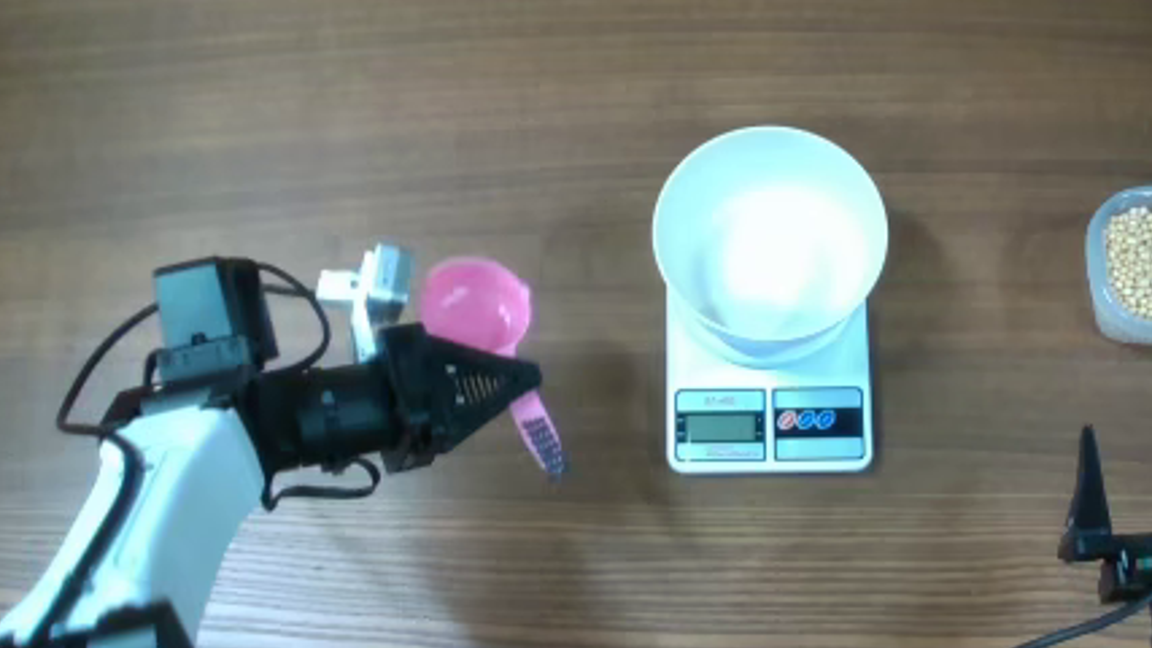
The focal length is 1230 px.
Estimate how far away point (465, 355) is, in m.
0.777
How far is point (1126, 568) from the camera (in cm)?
68.1
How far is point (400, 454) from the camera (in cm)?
75.9
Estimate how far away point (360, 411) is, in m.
0.729
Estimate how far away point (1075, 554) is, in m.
0.705
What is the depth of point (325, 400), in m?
0.722
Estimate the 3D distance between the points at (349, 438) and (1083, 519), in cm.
42.8
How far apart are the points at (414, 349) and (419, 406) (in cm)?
3.7
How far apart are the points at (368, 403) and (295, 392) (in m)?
0.041
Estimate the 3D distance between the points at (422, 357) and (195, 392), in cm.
15.0
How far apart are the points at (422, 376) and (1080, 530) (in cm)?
39.8
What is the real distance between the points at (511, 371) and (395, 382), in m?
0.094
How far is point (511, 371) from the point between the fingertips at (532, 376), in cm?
1.7
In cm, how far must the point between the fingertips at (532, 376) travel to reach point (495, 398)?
3.5
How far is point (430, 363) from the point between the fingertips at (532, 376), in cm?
7.4
